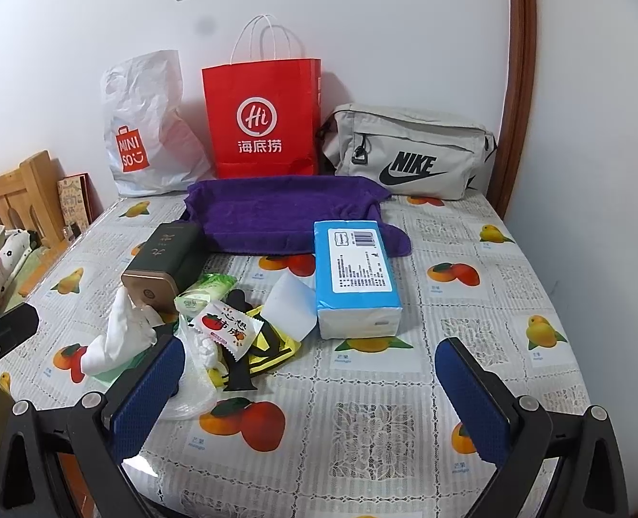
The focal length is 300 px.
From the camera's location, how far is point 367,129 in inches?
21.28

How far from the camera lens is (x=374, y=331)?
31.5 cm

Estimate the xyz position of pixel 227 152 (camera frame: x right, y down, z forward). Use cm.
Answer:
(-19.8, -23.3, 59.3)

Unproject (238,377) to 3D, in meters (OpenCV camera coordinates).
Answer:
(-0.076, 0.114, 0.259)

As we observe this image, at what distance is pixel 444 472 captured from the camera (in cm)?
19.9

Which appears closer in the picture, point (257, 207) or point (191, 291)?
point (191, 291)

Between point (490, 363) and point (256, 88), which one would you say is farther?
point (256, 88)

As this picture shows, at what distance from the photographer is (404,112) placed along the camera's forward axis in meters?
0.546

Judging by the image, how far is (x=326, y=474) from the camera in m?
0.206

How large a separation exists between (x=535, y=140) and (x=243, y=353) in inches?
29.41

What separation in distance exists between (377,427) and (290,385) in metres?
0.096

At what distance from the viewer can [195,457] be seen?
206mm

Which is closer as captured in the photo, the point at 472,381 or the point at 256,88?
the point at 472,381

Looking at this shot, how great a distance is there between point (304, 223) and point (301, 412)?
32.0cm

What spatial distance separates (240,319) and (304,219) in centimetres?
25.1

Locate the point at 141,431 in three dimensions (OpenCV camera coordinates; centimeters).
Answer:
(-5.2, 5.2, 6.5)

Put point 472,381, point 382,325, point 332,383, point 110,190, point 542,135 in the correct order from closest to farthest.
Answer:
point 472,381 → point 332,383 → point 382,325 → point 542,135 → point 110,190

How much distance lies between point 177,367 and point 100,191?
100.4 centimetres

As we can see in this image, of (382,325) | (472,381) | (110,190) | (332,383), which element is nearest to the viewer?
(472,381)

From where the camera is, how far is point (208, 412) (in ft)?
0.802

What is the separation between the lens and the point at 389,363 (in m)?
0.295

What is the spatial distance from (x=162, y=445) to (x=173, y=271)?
201 mm

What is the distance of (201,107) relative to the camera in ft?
2.068
